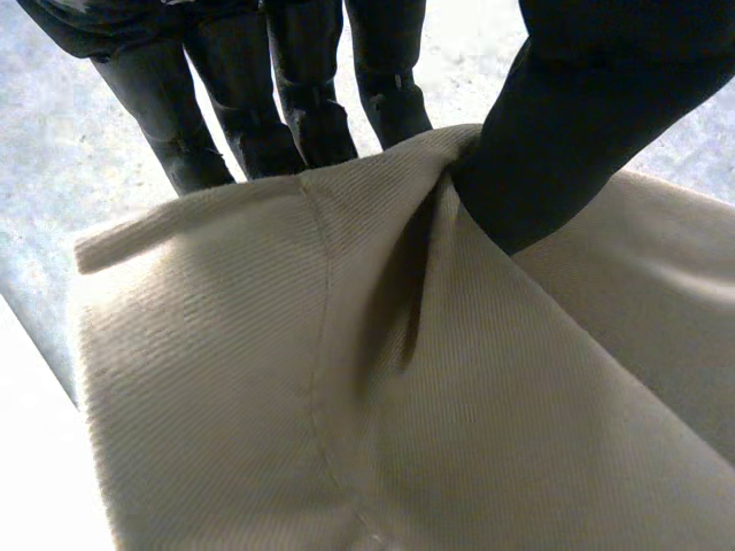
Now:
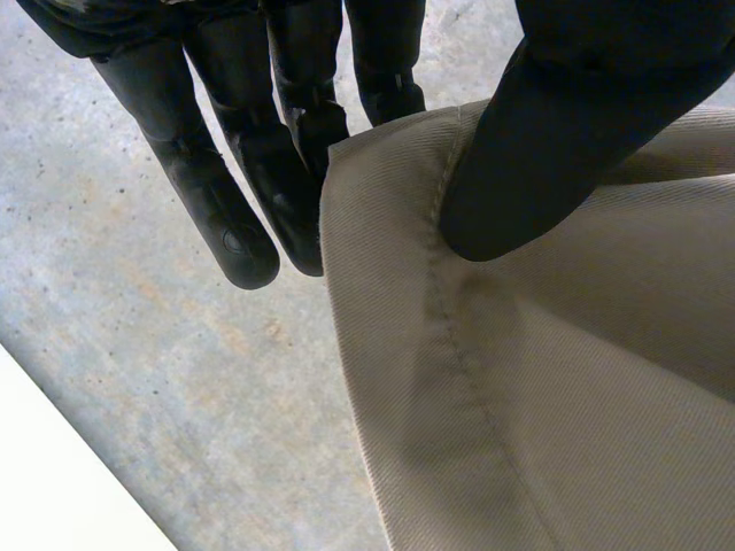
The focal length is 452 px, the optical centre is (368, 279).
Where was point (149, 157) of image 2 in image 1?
hidden
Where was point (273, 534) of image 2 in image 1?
out of view
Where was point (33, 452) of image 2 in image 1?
[86, 509]
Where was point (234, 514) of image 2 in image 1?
out of view
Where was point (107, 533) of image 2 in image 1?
out of view
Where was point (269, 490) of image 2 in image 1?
out of view
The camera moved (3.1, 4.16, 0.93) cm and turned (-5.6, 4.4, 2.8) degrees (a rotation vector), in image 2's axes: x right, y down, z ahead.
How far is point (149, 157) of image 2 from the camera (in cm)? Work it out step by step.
Match in image 1: hidden, so can't triangulate
Depth by eye ≈ 72.4 cm
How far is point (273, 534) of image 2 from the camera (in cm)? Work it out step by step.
Match in image 1: out of view, so can't triangulate
Depth by eye ≈ 65.4 cm
